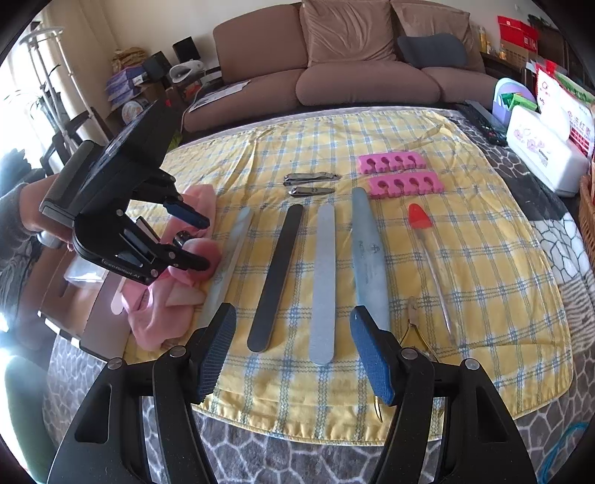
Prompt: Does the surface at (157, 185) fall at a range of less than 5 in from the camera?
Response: no

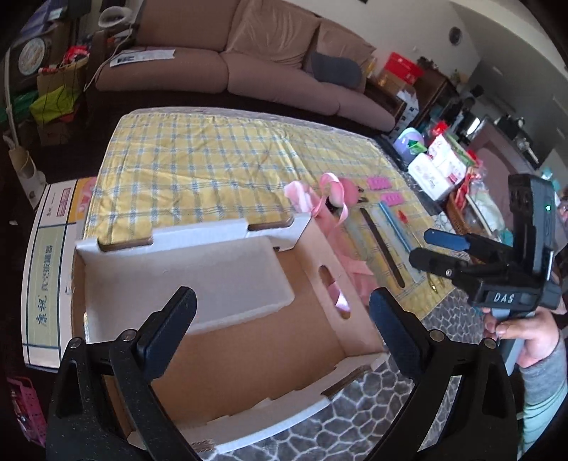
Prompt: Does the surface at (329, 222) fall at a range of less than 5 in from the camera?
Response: no

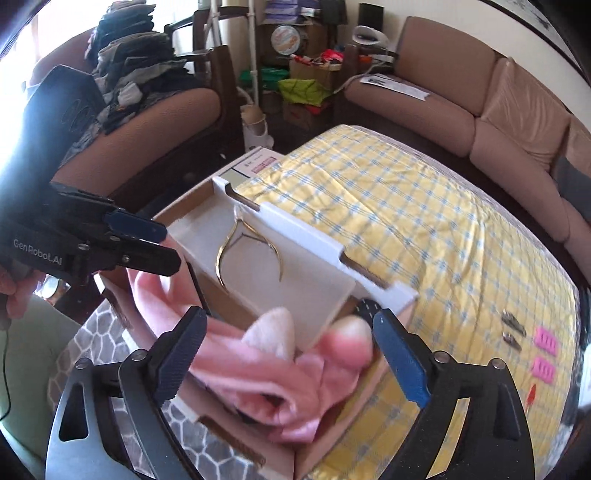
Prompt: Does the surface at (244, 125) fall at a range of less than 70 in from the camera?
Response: yes

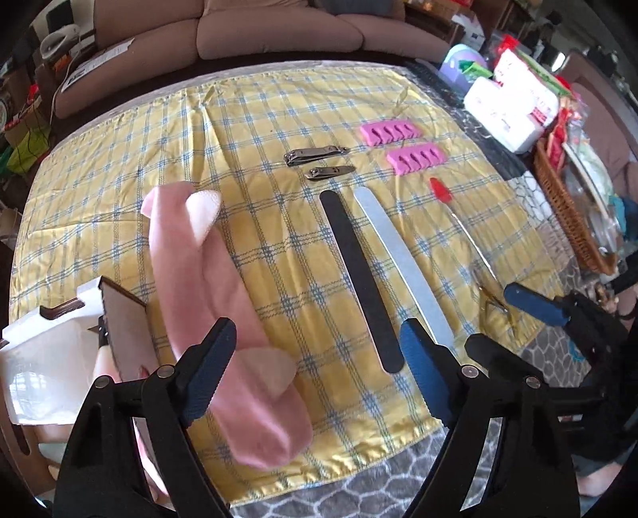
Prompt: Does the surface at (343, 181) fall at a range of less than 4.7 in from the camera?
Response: no

